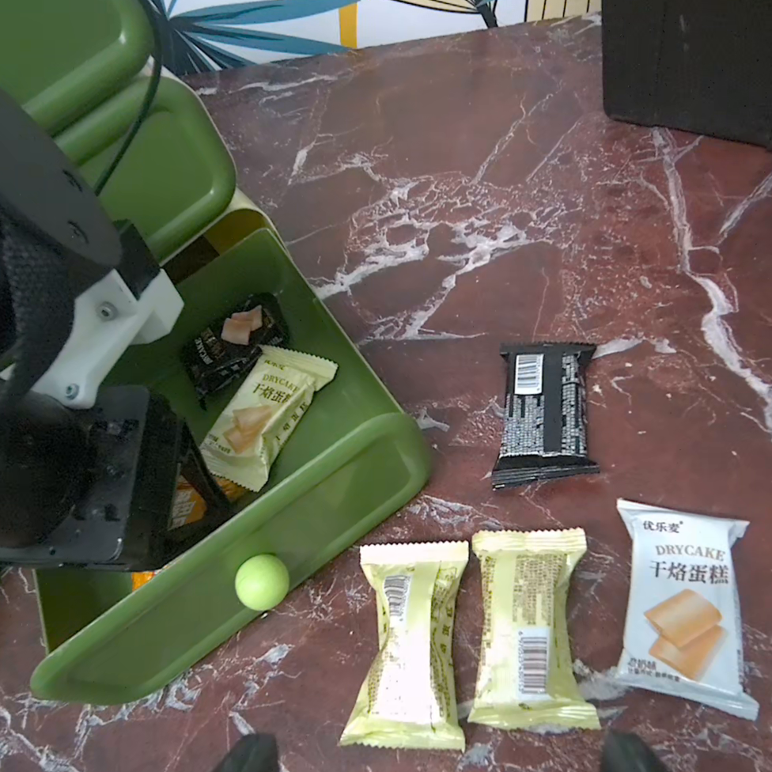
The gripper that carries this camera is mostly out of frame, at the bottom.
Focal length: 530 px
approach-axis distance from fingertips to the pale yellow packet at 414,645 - 0.111 meters
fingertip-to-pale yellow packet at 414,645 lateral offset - left 0.011 meters
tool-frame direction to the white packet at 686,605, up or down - down
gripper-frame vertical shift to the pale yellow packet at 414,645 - down 0.084 meters
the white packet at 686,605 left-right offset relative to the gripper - right 0.103 meters
